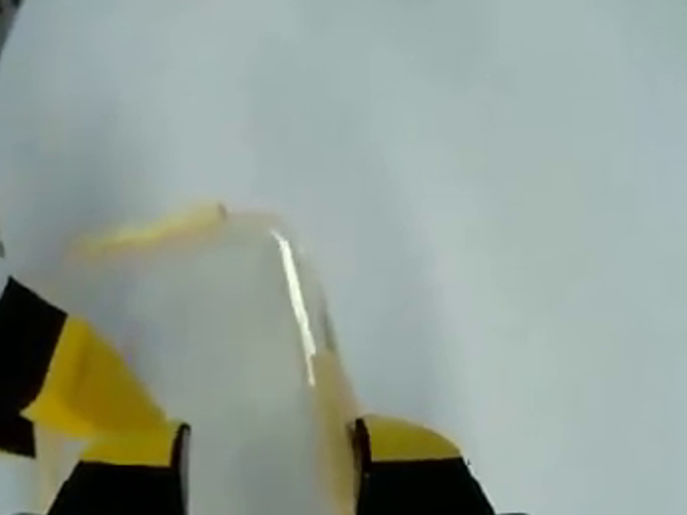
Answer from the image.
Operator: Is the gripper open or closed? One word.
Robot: Open
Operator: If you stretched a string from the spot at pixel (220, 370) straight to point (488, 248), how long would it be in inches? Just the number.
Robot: 5.9
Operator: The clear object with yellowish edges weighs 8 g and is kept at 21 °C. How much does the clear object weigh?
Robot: 8 g
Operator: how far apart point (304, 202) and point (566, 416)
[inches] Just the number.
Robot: 7.1
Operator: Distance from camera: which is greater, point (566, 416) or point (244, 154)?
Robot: point (244, 154)
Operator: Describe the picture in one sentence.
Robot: A blurry close-up shows black and yellow gripper fingers near a clear object with yellowish edges on a plain white surface.
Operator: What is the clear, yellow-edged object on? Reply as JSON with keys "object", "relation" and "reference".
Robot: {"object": "clear object with yellowish edges", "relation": "on", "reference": "white surface"}
